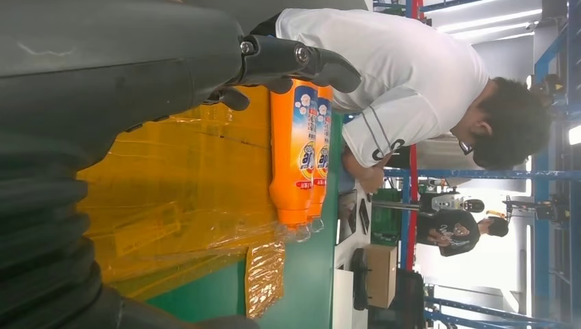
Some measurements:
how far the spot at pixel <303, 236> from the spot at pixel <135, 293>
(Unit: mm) 263
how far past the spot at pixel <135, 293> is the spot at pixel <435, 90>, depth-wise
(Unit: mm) 415
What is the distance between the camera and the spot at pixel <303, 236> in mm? 483
